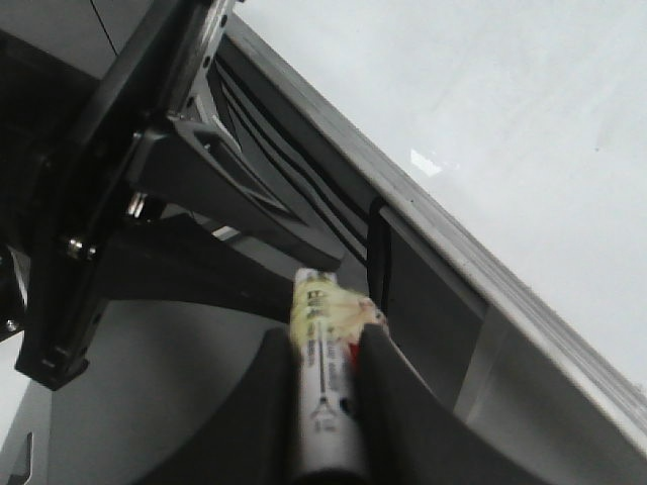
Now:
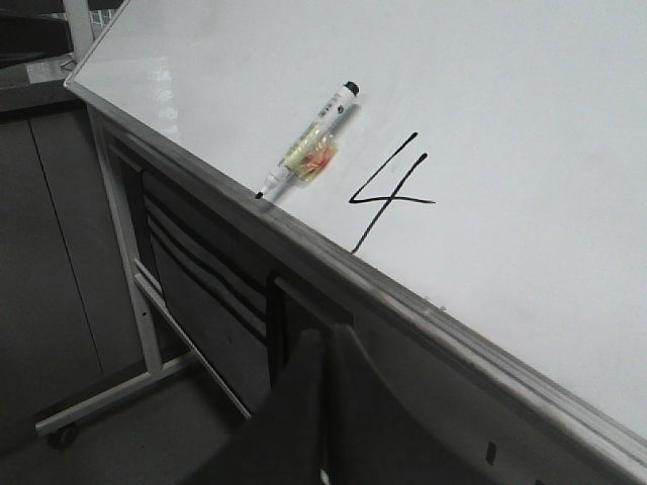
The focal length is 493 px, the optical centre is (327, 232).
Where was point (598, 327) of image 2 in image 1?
out of view
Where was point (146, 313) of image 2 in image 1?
hidden
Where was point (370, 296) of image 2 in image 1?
[544, 356]
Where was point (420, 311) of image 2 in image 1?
[629, 408]
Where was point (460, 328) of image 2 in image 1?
out of view
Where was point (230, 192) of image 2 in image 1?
[328, 128]
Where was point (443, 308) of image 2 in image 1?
out of view
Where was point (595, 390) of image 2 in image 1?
out of view
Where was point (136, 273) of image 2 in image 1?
hidden
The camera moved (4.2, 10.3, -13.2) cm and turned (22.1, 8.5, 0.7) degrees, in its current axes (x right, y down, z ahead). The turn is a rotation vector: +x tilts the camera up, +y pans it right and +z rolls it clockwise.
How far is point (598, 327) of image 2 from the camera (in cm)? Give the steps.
Same point in image 1: out of view, so can't triangulate
Estimated depth ≈ 26.5 cm
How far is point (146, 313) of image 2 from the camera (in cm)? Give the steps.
Same point in image 1: hidden, so can't triangulate
Estimated depth ≈ 124.8 cm
